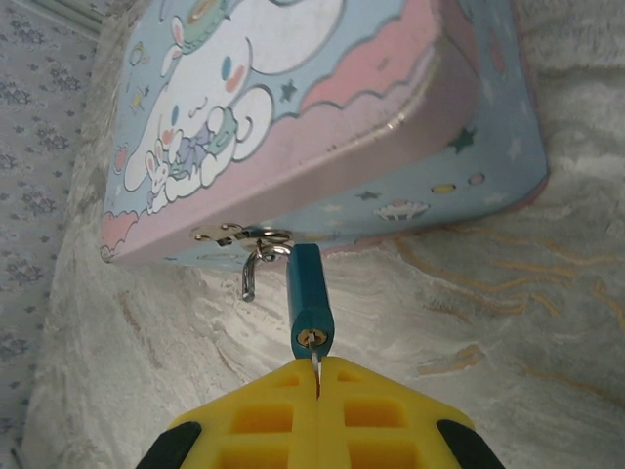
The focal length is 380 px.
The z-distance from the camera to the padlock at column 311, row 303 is 4 in.
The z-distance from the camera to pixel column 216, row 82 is 5 in.
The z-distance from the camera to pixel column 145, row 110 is 6 in.
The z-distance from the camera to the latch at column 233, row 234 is 5 in.
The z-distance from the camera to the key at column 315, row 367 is 3 in.
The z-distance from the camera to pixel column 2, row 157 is 24 in.
